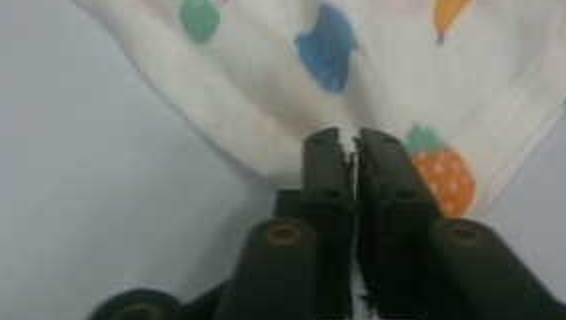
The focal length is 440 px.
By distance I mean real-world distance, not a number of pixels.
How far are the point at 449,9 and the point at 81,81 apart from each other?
0.441 feet

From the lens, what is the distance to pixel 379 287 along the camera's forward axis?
79mm

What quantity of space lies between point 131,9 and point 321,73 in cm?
7.5

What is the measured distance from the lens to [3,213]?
5.52 inches

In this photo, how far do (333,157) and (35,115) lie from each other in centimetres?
11.0

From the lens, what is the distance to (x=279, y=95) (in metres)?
0.148

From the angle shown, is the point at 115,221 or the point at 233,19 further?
the point at 233,19

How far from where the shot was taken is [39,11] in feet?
0.544

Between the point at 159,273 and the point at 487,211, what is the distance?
0.332 ft

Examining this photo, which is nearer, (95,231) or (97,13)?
(95,231)

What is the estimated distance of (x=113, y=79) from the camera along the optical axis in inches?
6.06

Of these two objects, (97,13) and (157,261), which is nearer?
(157,261)

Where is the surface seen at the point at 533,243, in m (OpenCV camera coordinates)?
(0.076, 0.025, 0.127)

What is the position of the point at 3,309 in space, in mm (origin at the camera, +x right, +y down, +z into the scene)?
(-81, 43, 130)

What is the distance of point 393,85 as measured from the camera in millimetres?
147

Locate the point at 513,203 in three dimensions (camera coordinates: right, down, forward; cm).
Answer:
(7.2, 1.3, 13.1)

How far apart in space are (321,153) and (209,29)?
0.083 meters

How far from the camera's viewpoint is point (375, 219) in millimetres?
81

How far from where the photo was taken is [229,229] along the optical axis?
134 millimetres

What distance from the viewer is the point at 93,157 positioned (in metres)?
0.145

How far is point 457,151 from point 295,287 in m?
0.097
